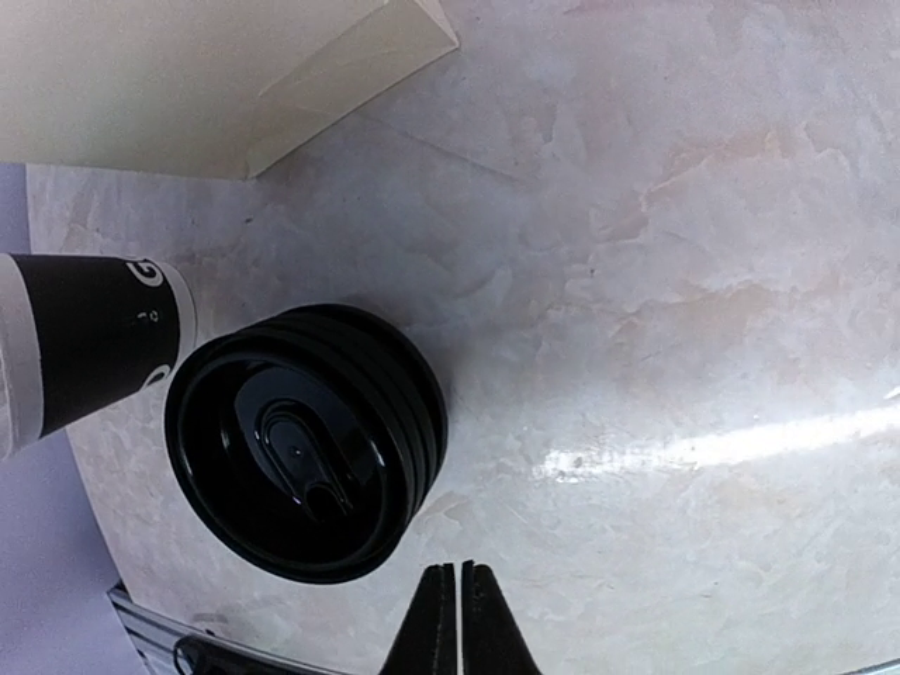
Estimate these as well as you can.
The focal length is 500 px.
Q1. Should a stitched panorama frame go on the left or right edge to reveal more space on the black cup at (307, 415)'s side of the gripper?
A1. left

Q2. I want a half-size crop that excludes the part of the cream paper bag at (186, 87). Which half do I discard, right or left?
A2. left

